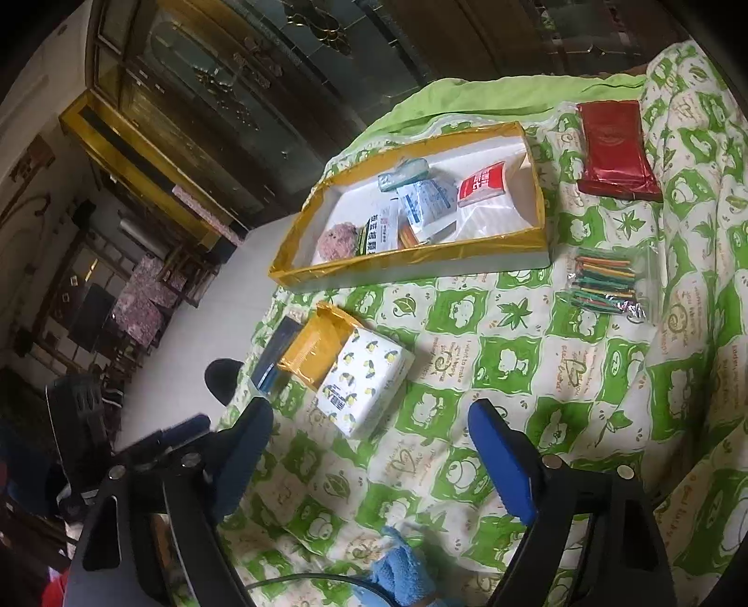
longest side of the yellow packet @ (318, 344): 7.2 centimeters.
3D distance between the yellow packet @ (318, 344) and the green quilt @ (603, 391): 21.7 centimeters.
